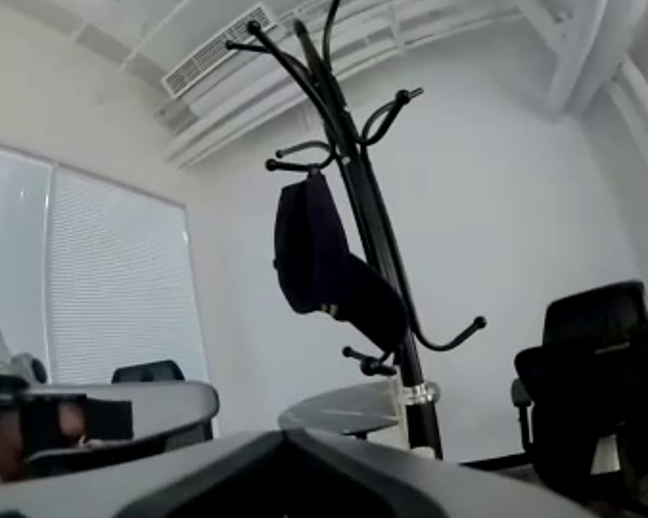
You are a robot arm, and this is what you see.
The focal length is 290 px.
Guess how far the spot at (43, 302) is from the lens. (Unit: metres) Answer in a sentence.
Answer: It's roughly 1.10 m from the lens.
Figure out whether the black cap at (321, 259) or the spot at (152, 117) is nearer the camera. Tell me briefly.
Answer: Should be the black cap at (321, 259).
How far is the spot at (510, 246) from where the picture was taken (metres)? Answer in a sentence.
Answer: It's 1.57 m away.
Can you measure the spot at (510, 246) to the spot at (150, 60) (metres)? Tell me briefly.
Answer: roughly 3.00 m
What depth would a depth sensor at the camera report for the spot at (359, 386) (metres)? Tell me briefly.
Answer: Maybe 1.54 m.
